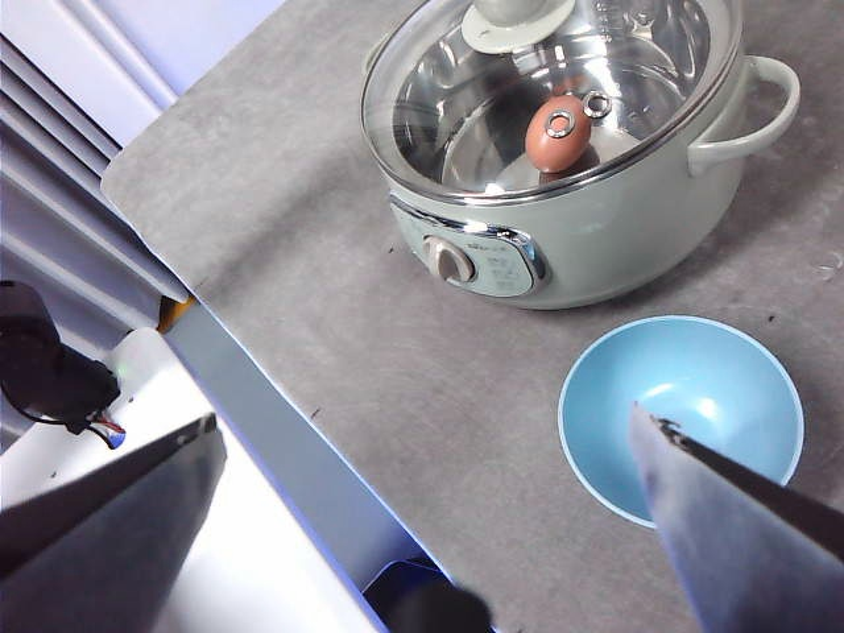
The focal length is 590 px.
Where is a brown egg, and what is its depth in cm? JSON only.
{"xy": [551, 154], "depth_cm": 40.8}
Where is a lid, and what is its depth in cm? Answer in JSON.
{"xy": [450, 106], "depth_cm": 46.5}
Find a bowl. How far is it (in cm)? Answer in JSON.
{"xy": [693, 369], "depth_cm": 35.5}
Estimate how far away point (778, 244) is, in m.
0.401
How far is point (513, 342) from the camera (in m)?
0.437
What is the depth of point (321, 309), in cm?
52.3
